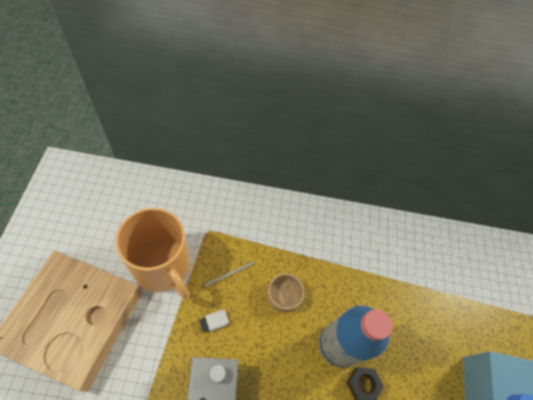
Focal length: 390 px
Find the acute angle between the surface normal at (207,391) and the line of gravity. 0°
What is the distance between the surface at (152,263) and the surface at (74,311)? 11.8 cm
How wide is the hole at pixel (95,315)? 2.5 cm
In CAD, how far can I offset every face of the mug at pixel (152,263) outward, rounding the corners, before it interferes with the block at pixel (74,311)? 0.5 cm
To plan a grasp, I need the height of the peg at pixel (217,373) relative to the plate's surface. 1.6 cm
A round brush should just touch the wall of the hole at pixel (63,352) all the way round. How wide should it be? 4.6 cm
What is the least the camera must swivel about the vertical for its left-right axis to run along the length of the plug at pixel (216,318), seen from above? 21°
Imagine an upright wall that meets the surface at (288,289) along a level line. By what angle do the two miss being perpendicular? 1°
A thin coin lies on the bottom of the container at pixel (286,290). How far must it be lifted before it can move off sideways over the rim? 2.2 cm
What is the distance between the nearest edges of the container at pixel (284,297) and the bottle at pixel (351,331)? 4.8 cm
